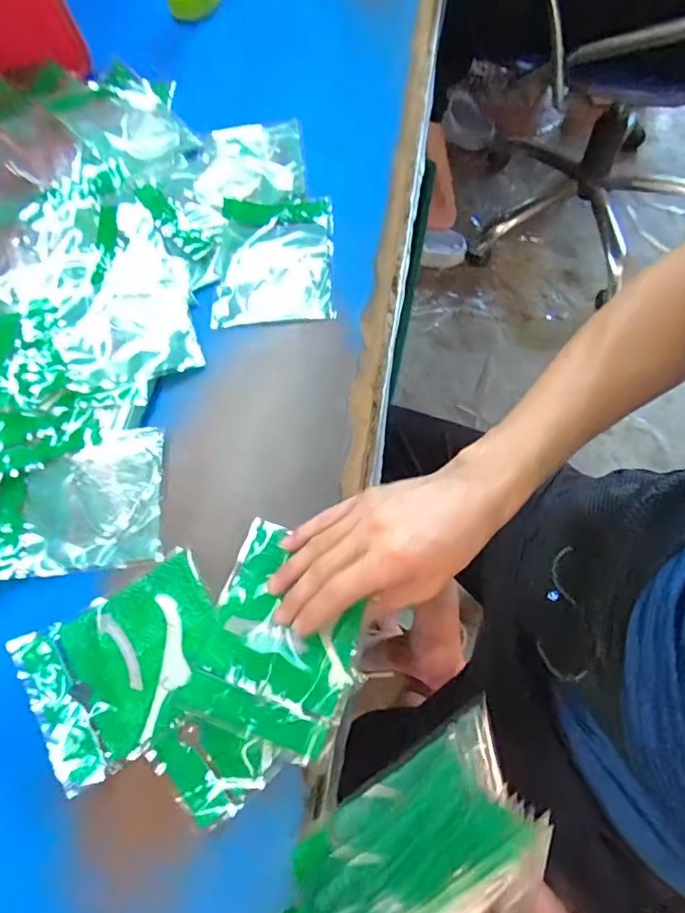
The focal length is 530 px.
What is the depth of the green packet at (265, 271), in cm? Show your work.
Opposite edges: (272, 203), (272, 324)
Actual span ≈ 11.2 cm
Span in the image = 324 - 203 = 121 px
Distance = focal length * actual span / span in the image = 530 * 11.2 / 121 = 49.1 cm
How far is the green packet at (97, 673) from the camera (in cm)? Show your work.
Opposite edges: (29, 706), (214, 606)
Actual span ≈ 14.7 cm
Span in the image = sqrt((214 - 29)^2 + (706 - 606)^2) = 210 px
Distance = focal length * actual span / span in the image = 530 * 14.7 / 210 = 37.1 cm
